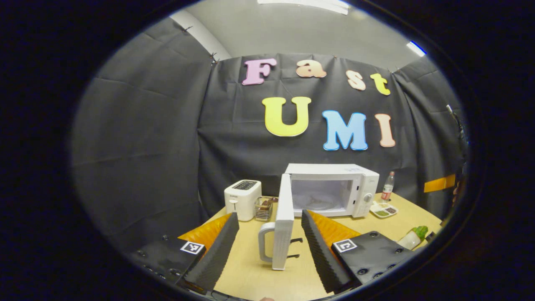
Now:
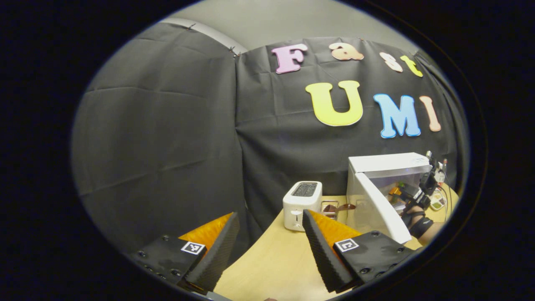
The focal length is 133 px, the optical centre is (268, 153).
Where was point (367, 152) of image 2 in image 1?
[307, 161]
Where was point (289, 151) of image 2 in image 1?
[238, 153]
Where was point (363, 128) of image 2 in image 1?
[307, 139]
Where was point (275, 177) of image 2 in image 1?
[225, 175]
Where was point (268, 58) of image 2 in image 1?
[240, 69]
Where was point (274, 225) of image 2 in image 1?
[219, 213]
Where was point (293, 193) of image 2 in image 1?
[234, 187]
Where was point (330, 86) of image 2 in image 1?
[284, 100]
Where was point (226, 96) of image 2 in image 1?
[194, 100]
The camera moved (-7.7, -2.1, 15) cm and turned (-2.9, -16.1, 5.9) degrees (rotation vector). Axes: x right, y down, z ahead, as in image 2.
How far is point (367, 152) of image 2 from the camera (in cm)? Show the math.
Match in image 1: (307, 161)
Lens distortion: too large to triangulate
Depth ≈ 66.9 cm
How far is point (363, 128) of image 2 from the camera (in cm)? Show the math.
Match in image 1: (307, 139)
Lens distortion: too large to triangulate
Depth ≈ 65.7 cm
